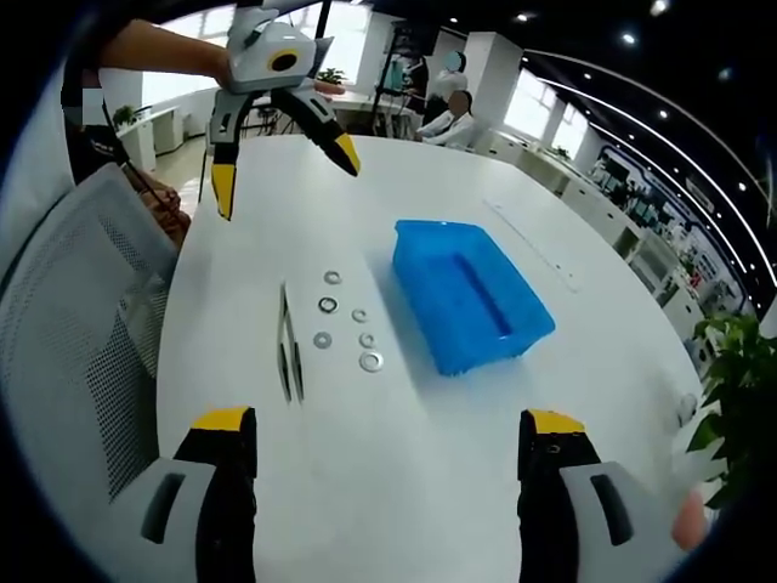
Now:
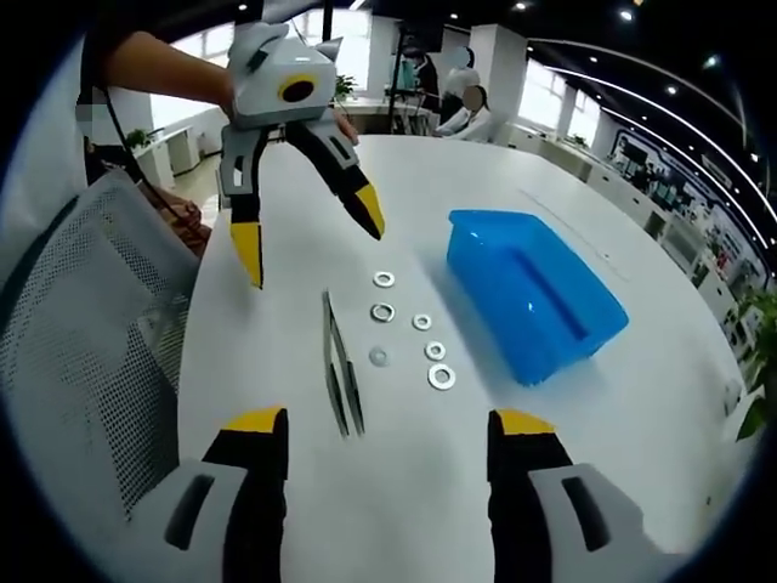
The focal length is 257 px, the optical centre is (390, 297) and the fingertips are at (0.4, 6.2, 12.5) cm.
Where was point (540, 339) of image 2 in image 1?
[463, 336]
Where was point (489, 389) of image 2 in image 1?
[413, 375]
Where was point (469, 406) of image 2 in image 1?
[393, 387]
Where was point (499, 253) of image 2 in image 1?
[442, 259]
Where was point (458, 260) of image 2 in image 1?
[401, 265]
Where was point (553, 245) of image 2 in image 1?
[492, 255]
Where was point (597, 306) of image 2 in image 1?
[526, 311]
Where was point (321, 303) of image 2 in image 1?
[278, 292]
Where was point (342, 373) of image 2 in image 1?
[290, 351]
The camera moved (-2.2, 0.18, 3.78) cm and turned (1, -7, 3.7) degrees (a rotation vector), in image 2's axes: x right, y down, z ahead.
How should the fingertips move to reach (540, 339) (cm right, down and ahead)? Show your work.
Same point in image 1: (463, 336)
Lens distortion: too large to triangulate
Estimated depth ≈ 14.2 cm
Right of the camera ≈ 9.6 cm
Down from the camera ≈ 2.7 cm
From the fingertips = (right, down, depth) - fingertips = (9.6, 2.7, 14.2) - (0.4, 6.2, 12.5) = (9.2, -3.5, 1.7) cm
Between the fingers? no
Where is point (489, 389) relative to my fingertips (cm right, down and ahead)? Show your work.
Same point in image 1: (413, 375)
Lens distortion: too large to triangulate
Estimated depth ≈ 16.3 cm
Right of the camera ≈ 7.0 cm
Down from the camera ≈ 6.5 cm
From the fingertips = (right, down, depth) - fingertips = (7.0, 6.5, 16.3) - (0.4, 6.2, 12.5) = (6.6, 0.3, 3.8) cm
Between the fingers? no
